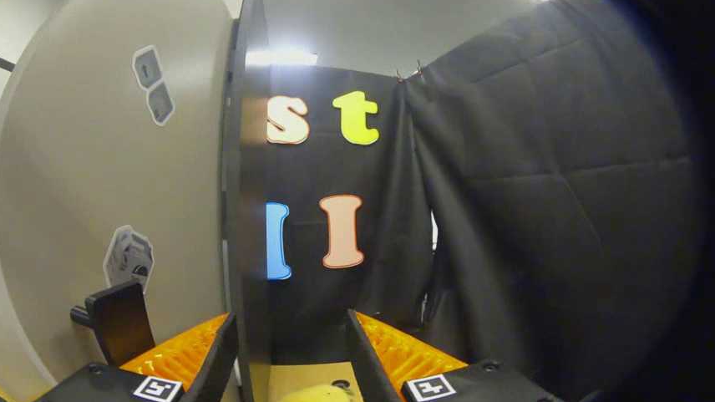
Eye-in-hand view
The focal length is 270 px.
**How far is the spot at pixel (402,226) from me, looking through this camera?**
about 109.5 cm

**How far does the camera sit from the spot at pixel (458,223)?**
about 90.7 cm

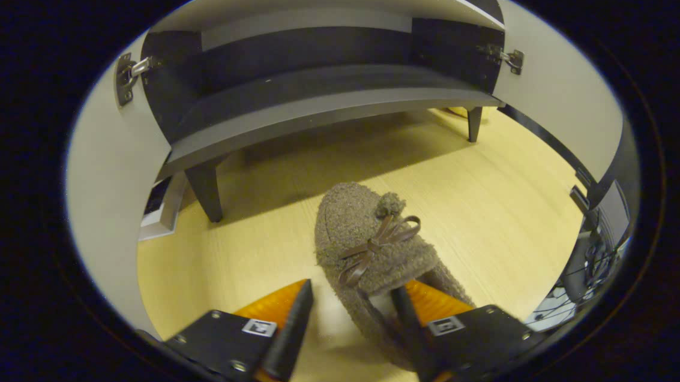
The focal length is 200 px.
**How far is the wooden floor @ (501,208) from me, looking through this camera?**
about 19.7 cm

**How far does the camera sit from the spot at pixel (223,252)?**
about 17.7 cm

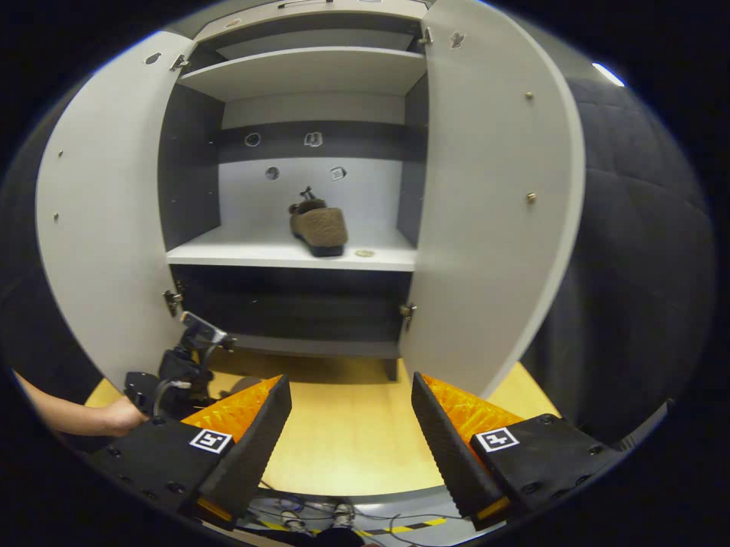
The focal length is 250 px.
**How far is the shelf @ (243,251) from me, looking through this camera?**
about 40.2 cm

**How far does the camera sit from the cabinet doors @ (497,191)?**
about 17.5 cm

